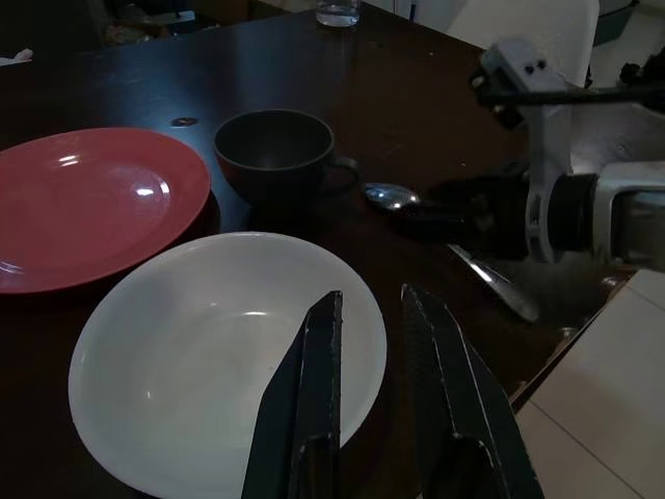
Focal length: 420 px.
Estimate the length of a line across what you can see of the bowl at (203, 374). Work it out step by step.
True span ≈ 16.1 cm
Endpoints: (81, 438), (368, 288)
Span in the image = sqrt((368 - 81)^2 + (438 - 288)^2) = 324 px
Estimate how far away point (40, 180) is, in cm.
38.4
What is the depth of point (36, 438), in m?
0.229
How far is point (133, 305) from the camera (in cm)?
24.9
